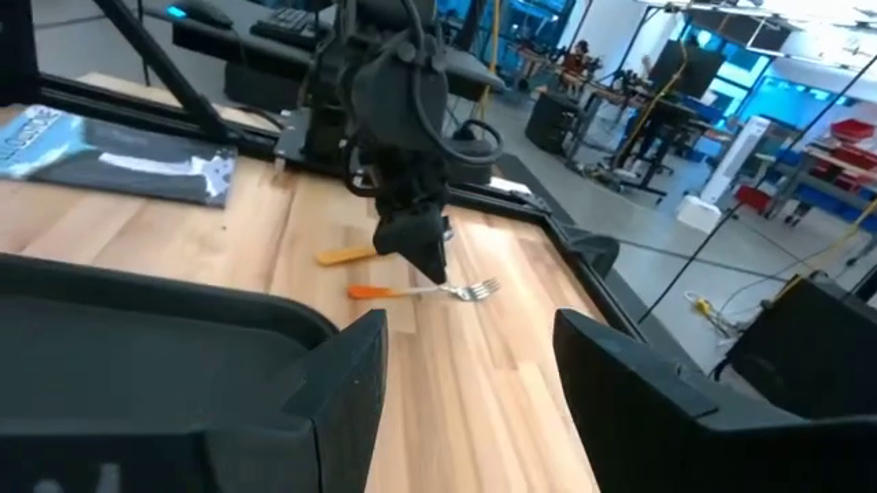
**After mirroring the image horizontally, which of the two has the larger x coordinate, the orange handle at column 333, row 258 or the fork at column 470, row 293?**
the orange handle

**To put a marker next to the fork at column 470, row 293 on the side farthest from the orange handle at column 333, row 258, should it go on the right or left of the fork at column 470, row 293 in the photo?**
right

